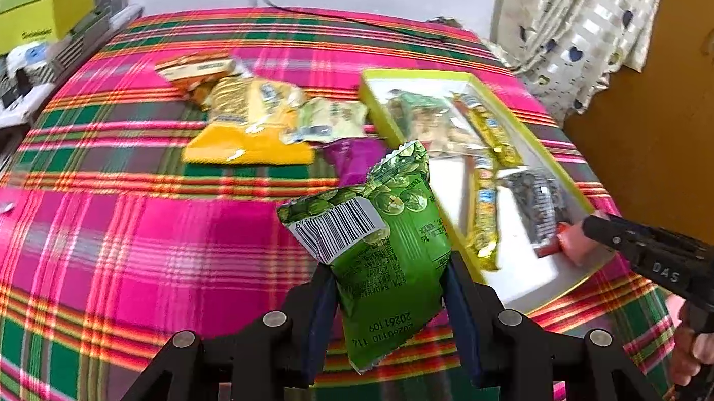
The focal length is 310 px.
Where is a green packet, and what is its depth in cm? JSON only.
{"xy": [380, 234], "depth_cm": 10.1}
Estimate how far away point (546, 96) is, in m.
0.905
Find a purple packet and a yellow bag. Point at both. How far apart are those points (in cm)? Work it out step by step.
Purple packet: at (352, 157), depth ≈ 23.0 cm
Yellow bag: at (253, 113), depth ≈ 21.8 cm
Gap in the image plane ≈ 8.3 cm
Depth gap = 23.0 − 21.8 = 1.2 cm
Distance = √(gap in the image plane² + depth gap²) = √(8.3² + 1.2²) = 8.4 cm
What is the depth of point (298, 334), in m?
0.073
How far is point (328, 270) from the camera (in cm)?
10.1
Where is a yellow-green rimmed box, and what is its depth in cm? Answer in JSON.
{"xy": [527, 282], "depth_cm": 21.9}
